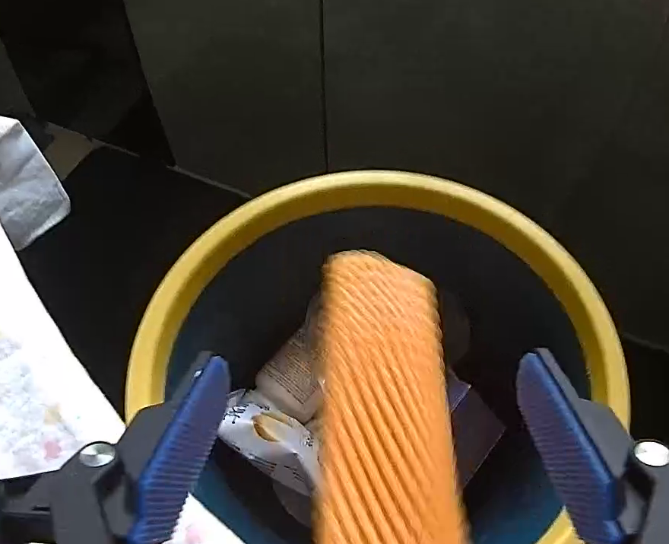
At which pixel can you see a yellow-rimmed dark bin, and how far away, in mm? x=372, y=185, 251 mm
Where in the image can you see the orange ribbed packet? x=387, y=424
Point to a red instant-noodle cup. No red instant-noodle cup in view, so I can't say.
